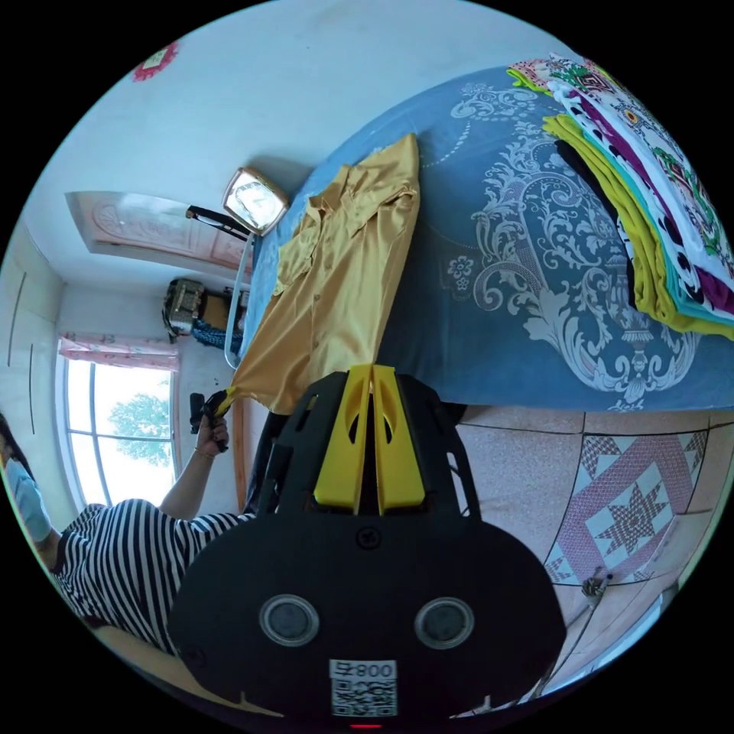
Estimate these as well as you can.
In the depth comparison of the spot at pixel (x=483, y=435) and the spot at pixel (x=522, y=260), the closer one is the spot at pixel (x=522, y=260).
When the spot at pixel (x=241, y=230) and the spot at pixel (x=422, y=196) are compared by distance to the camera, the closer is the spot at pixel (x=422, y=196).
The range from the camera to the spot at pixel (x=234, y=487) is 101 inches.
